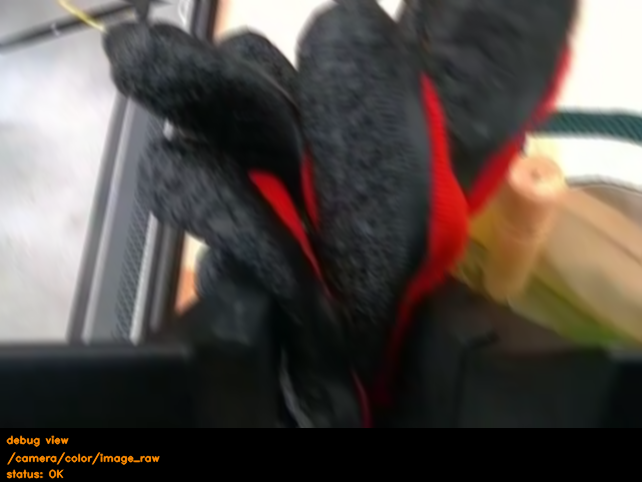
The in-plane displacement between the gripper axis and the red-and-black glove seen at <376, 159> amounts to 5 mm to the right and 32 mm up.
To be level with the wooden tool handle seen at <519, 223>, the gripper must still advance 30 mm.
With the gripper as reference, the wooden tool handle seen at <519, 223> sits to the right.
